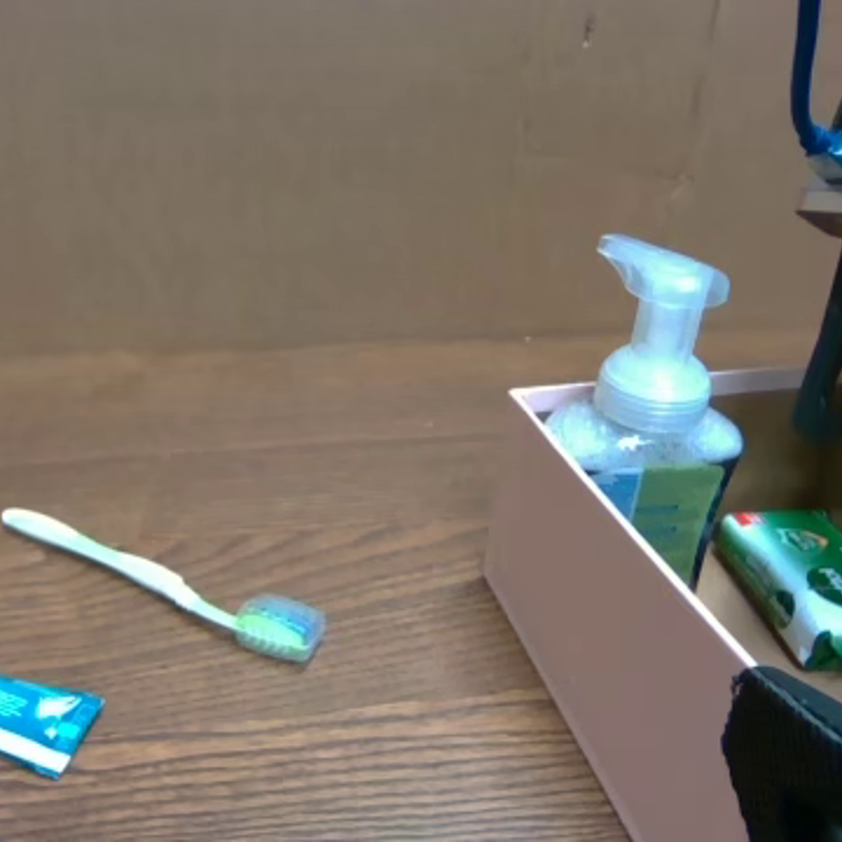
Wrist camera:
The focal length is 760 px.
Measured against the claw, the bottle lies right.
